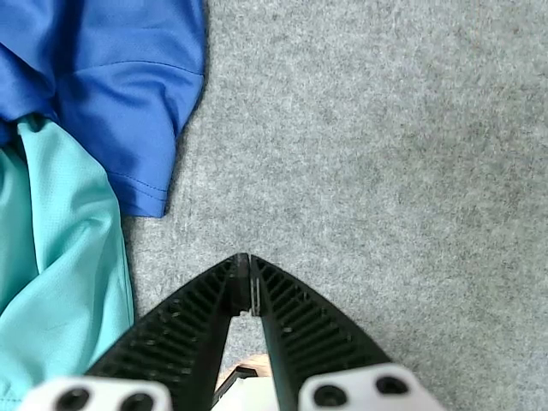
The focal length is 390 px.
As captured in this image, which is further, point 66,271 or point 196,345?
point 66,271

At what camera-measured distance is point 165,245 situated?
0.266m

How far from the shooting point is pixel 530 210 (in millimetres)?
258

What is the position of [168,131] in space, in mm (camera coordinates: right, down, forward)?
(-61, -45, 249)

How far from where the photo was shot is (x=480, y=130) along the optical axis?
0.836ft

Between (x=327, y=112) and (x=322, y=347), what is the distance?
193mm

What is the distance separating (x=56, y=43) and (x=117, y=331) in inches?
7.13

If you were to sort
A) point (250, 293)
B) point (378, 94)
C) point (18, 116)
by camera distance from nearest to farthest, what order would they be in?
point (250, 293)
point (18, 116)
point (378, 94)

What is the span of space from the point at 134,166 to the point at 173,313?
175 mm

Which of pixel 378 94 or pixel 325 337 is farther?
pixel 378 94

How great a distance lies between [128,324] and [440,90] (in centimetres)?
25.4

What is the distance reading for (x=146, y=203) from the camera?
256 mm

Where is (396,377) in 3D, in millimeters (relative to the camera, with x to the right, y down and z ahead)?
(26, 34, 76)

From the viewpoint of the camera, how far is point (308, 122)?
0.257 meters

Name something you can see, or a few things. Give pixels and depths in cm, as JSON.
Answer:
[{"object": "blue shirt", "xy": [112, 86], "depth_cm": 24.9}]

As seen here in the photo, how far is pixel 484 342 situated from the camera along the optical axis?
264mm

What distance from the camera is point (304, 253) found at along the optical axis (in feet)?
0.866

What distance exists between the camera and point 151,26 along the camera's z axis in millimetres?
240
